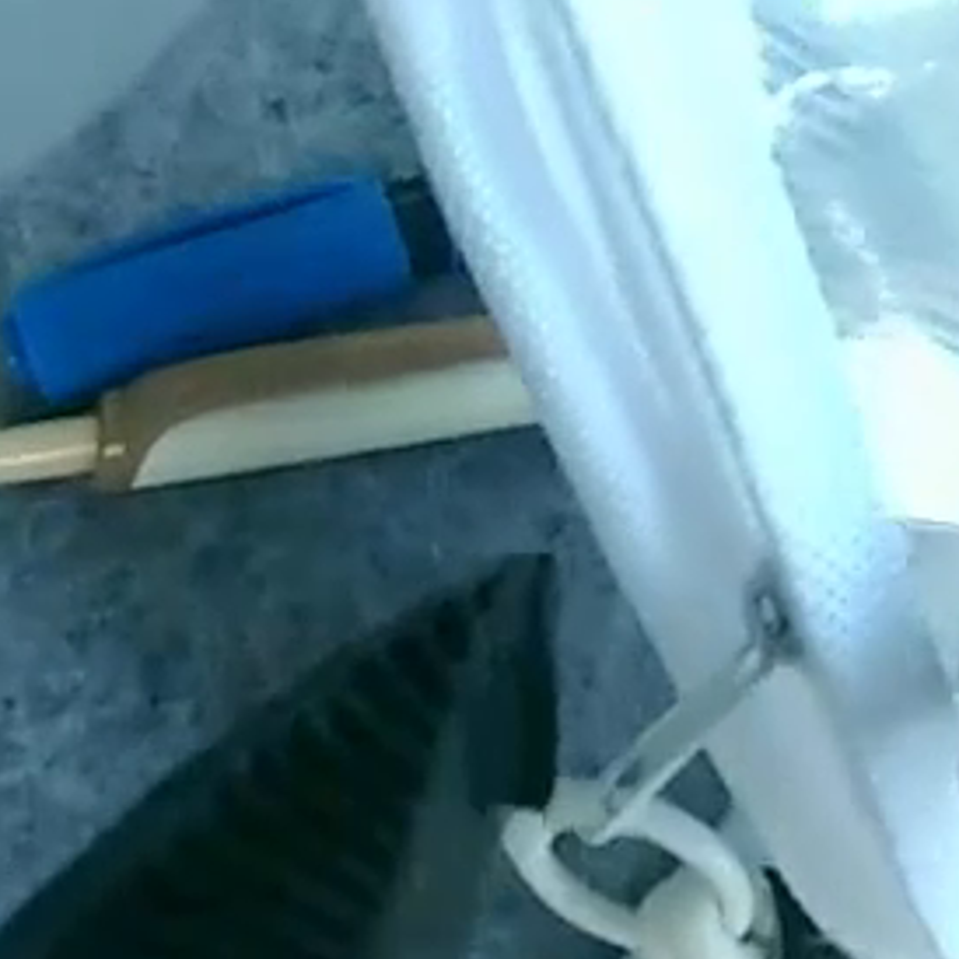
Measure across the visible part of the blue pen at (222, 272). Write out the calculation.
True size ≈ 1.4 cm
Edges: (206, 216), (244, 343)
Apparent size = √((244 − 206)² + (343 − 216)²) = 133 px
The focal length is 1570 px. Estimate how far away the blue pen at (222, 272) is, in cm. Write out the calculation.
Depth = focal length × true size ÷ apparent size = 1570 × 1.4 ÷ 133 = 16.5 cm
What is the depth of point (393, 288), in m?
0.168
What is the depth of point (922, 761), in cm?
12.2
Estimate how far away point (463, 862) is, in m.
0.106
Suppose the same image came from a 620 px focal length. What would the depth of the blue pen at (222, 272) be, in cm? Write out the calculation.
Depth = focal length × true size ÷ apparent size = 620 × 1.4 ÷ 133 = 6.5 cm
